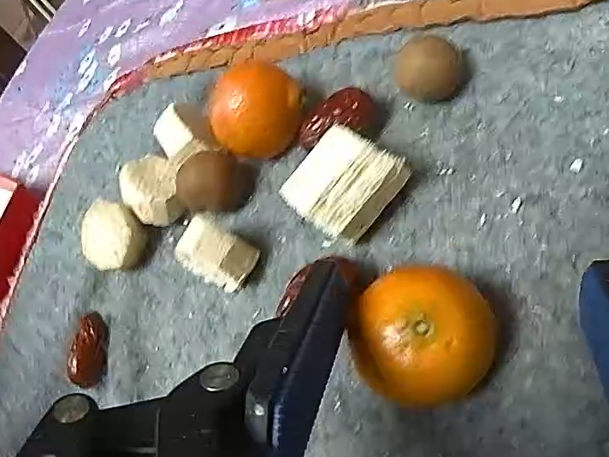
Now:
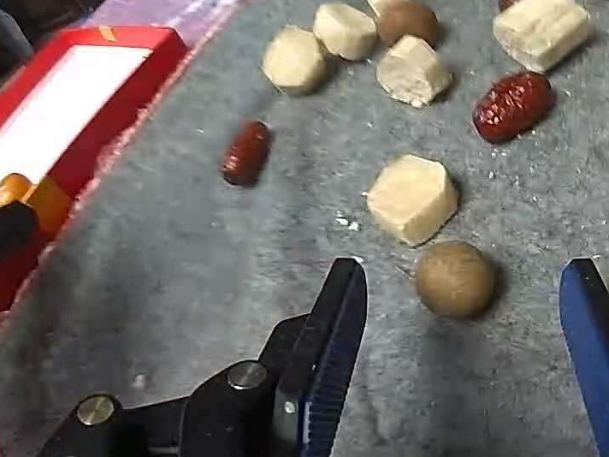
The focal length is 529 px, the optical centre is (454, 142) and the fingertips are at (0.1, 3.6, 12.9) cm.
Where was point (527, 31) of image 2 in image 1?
[316, 207]
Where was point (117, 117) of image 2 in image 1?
out of view
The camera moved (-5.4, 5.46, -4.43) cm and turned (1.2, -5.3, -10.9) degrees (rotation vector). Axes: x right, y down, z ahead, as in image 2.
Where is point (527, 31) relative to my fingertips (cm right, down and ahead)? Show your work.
Same point in image 1: (316, 207)
Lens distortion: small
With the camera's turn undone = (316, 207) rotated by (-1.2, 5.3, 10.9) degrees = (356, 195)
Parallax in x = 356 - 527 = -171 px
Pixels from centre = 356 - 454 = -98 px
Depth = (focal length × move right - pixels from centre × move ahead) / parallax = (529 × (-5.4) - (-98) × (-4.43)) / (-171) = (-2856.6 - 434.14) / (-171) = -3290.74 / (-171) = 19.2 cm
Right of the camera = (x - centre x) × depth / focal length = (527 - 454) × 19.2 / 529 = 2.6 cm
Down from the camera = (y - centre y) × depth / focal length = (31 - 142) × 19.2 / 529 = -4.0 cm
Offset = (right, down, depth) - fingertips = (2.6, -4.0, 19.2) - (0.1, 3.6, 12.9) = (2.5, -7.6, 6.3) cm
Between the fingers? no
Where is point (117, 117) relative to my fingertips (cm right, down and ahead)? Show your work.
Same point in image 1: out of view, so can't triangulate
Depth ≈ 27.0 cm
Right of the camera ≈ -20.2 cm
Down from the camera ≈ -1.5 cm
Offset = (right, down, depth) - fingertips = (-20.2, -1.5, 27.0) - (0.1, 3.6, 12.9) = (-20.3, -5.1, 14.1) cm
Between the fingers? no
